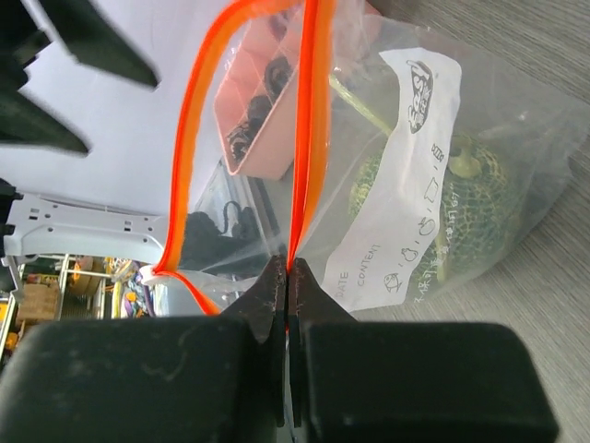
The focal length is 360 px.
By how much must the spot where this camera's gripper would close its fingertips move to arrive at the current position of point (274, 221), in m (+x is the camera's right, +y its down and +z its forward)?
(-0.034, -0.018, 0.445)

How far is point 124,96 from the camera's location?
0.66m

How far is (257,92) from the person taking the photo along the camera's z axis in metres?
0.57

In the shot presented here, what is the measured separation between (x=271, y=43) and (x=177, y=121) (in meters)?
0.25

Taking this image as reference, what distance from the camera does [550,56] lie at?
28.4 cm

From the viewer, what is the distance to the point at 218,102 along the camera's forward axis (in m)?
0.68

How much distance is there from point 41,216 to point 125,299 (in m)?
3.48

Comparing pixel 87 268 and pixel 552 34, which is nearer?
pixel 552 34

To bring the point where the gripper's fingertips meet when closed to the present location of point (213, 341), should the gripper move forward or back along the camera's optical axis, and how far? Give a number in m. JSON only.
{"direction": "back", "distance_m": 0.115}

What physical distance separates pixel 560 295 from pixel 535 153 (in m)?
0.11

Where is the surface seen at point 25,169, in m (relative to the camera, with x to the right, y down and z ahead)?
(-0.525, -0.100, 0.691)

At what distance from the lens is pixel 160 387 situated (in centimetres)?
3.1

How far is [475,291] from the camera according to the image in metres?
0.30

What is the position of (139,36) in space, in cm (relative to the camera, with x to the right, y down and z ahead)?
(-26.4, -31.1, 60.2)

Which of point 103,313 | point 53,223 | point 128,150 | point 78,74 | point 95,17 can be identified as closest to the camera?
point 95,17

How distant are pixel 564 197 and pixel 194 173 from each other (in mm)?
734

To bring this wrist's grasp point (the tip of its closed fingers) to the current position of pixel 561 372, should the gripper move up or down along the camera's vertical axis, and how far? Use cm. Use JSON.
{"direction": "down", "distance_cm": 8.5}

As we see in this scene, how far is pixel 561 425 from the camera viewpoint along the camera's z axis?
0.24 metres

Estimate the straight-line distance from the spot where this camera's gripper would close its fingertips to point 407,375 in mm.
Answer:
118

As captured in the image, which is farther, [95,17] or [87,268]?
[87,268]

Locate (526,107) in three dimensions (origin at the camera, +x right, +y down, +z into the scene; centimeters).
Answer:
(18.8, -9.3, 29.2)

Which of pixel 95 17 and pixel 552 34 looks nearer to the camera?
pixel 95 17

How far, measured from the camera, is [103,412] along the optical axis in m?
0.03

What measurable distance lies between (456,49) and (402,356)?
1.315ft

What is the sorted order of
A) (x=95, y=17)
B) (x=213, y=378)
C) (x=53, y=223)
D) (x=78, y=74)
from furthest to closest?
(x=78, y=74) → (x=53, y=223) → (x=95, y=17) → (x=213, y=378)

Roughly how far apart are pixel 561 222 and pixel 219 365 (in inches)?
11.78

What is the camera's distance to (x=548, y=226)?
10.43 inches
